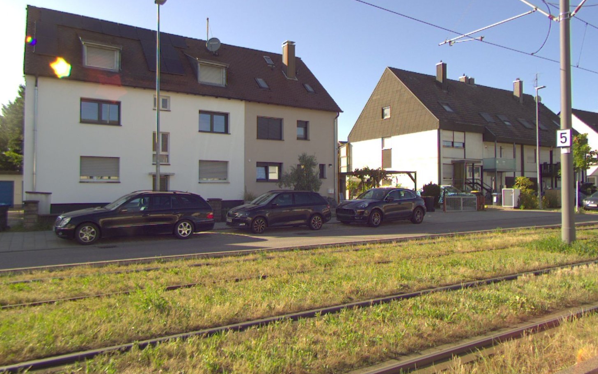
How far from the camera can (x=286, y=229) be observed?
1480 cm

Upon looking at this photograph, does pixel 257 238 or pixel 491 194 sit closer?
pixel 257 238

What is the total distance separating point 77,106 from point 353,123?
95.2 ft

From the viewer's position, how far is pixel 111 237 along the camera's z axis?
11874 mm

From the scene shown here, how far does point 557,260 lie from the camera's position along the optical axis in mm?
8407

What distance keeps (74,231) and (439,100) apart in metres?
33.7

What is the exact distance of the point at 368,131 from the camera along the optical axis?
41.1 metres

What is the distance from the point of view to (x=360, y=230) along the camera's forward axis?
47.1 ft

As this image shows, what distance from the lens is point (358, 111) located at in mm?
42194

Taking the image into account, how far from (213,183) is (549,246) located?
17385mm

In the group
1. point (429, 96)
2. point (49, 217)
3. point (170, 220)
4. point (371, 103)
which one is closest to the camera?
point (170, 220)

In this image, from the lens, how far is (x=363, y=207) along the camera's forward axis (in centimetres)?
1698

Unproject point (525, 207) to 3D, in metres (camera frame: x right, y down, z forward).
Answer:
(15.25, 1.29, 28.78)

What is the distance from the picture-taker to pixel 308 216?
609 inches

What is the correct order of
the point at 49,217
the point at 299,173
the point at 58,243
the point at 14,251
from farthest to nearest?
1. the point at 299,173
2. the point at 49,217
3. the point at 58,243
4. the point at 14,251

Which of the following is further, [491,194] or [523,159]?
[523,159]

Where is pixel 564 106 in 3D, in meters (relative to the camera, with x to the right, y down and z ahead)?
(34.24, -10.11, 55.07)

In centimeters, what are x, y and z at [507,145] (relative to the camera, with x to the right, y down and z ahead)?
(1975, -383, 4031)

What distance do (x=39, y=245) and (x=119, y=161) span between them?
1065cm

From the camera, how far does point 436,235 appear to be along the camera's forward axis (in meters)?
11.9

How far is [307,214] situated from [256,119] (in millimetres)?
11425

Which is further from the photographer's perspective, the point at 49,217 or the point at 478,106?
the point at 478,106

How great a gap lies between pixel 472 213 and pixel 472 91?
983 inches
